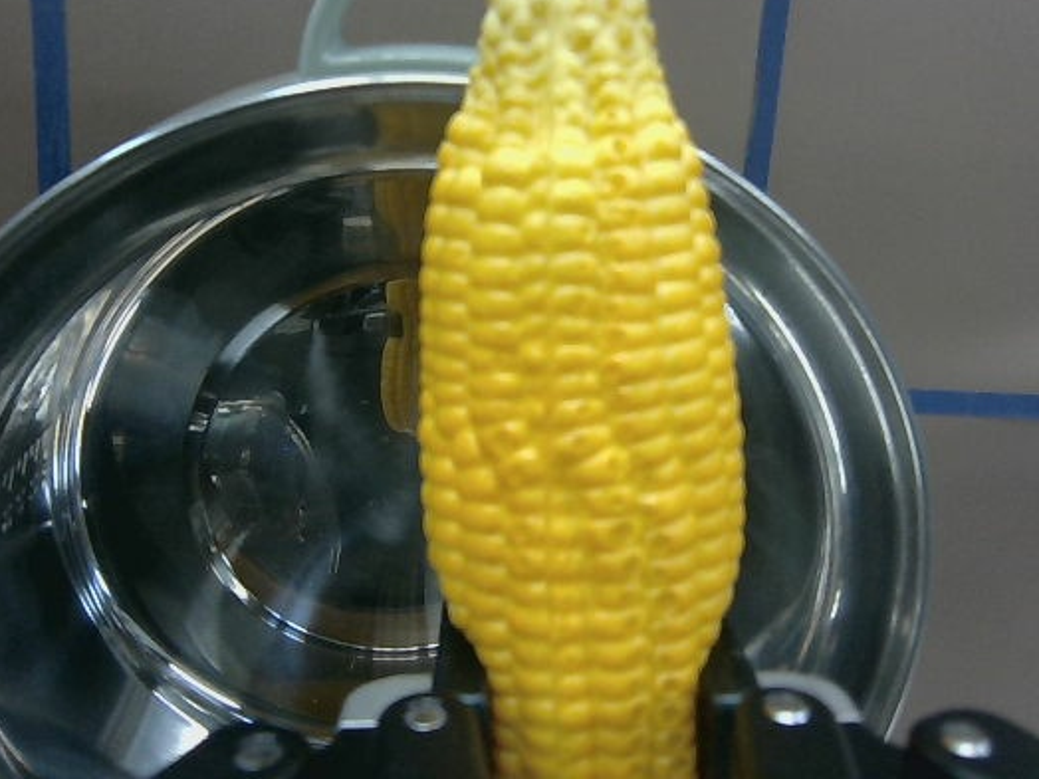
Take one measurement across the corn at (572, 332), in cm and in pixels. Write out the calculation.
Actual size ≈ 4.4 cm
Edges: (421, 332), (728, 332)
Size in the image = 728 − 421 = 307 px
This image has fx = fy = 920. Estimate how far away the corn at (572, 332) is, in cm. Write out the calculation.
Depth = focal length × actual size ÷ size in the image = 920 × 4.4 ÷ 307 = 13.2 cm
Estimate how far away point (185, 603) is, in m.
0.288
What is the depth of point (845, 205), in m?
0.345
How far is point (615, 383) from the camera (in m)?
0.121
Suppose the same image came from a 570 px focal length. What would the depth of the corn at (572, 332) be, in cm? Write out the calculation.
Depth = focal length × actual size ÷ size in the image = 570 × 4.4 ÷ 307 = 8.2 cm
